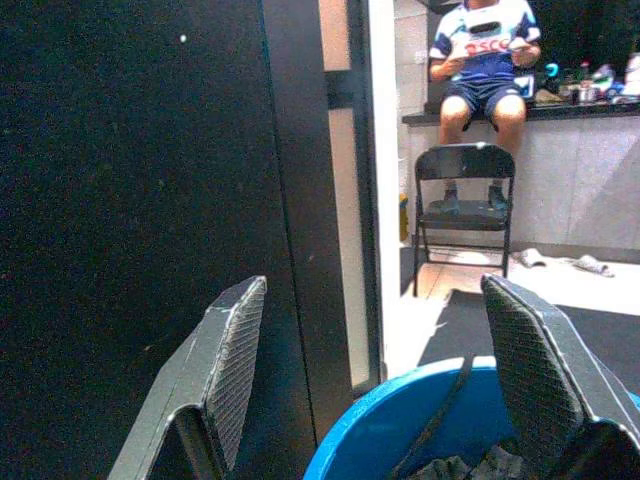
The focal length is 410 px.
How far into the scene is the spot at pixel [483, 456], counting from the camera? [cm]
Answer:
Around 35.9 centimetres.
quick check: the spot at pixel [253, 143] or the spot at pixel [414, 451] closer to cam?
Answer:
It looks like the spot at pixel [253, 143] is nearer.
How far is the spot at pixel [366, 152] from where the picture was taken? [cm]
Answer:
Roughly 107.7 centimetres from the viewpoint.
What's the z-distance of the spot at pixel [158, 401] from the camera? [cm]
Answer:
That's 6.8 centimetres.
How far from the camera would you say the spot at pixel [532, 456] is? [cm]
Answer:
7.8 centimetres, roughly.
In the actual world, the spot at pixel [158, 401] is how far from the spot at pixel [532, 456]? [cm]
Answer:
approx 7.0 centimetres
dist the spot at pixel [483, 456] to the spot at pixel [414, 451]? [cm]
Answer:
They're about 6.3 centimetres apart.
